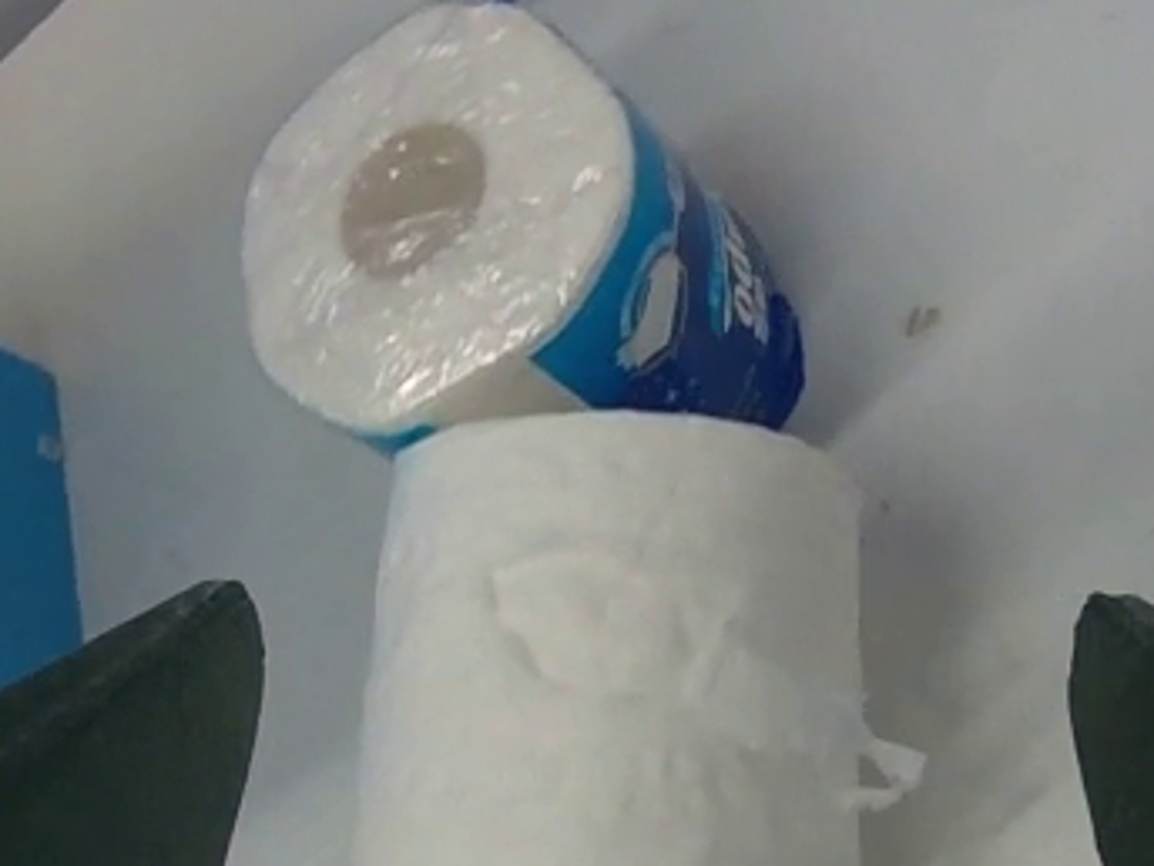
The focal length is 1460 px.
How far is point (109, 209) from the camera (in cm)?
54.6
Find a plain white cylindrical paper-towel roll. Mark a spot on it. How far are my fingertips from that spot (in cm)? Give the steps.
Where the fingertips would meet: pixel (661, 616), depth ≈ 14.9 cm
Plain white cylindrical paper-towel roll: pixel (615, 740), depth ≈ 27.4 cm
Forward = object depth - fingertip depth = 27.4 - 14.9 = 12.5 cm
Right of the fingertips ≈ -1.1 cm
Down from the fingertips ≈ 3.9 cm
Straight-line distance = √(forward² + right² + down²) = √(12.5² + (-1.1)² + 3.9²) = 13.1 cm
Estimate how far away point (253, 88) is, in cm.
53.5
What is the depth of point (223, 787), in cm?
13.7
